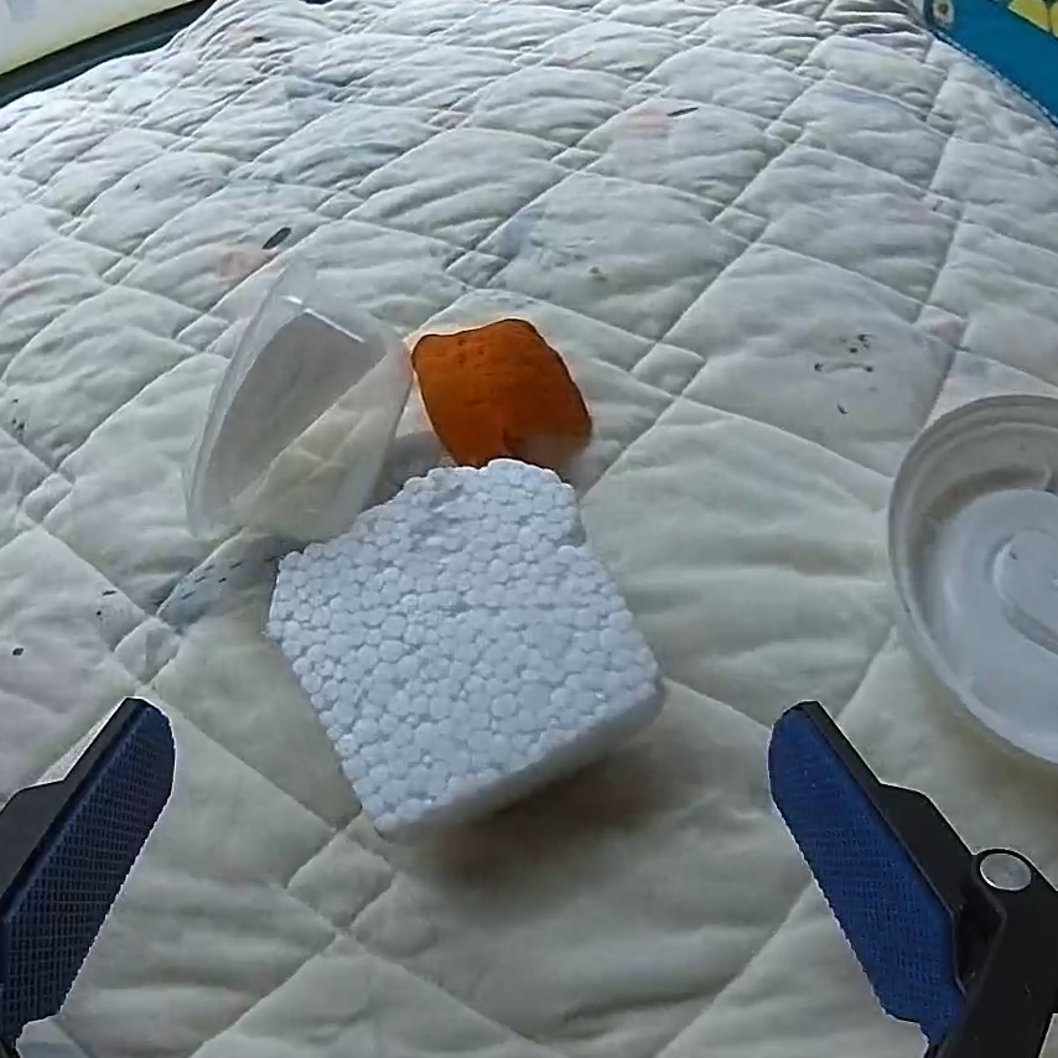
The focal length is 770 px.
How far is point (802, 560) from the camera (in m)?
0.161
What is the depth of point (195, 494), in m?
0.154
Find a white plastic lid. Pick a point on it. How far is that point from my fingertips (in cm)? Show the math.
Where the fingertips would meet: pixel (476, 707), depth ≈ 12.9 cm
White plastic lid: pixel (302, 419), depth ≈ 15.4 cm
Ahead = object depth - fingertip depth = 15.4 - 12.9 = 2.5 cm
Right of the fingertips ≈ -3.5 cm
Down from the fingertips ≈ -5.2 cm
Distance = sqrt(ahead^2 + right^2 + down^2) = sqrt(2.5^2 + (-3.5)^2 + (-5.2)^2) = 6.7 cm
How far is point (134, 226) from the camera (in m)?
0.306
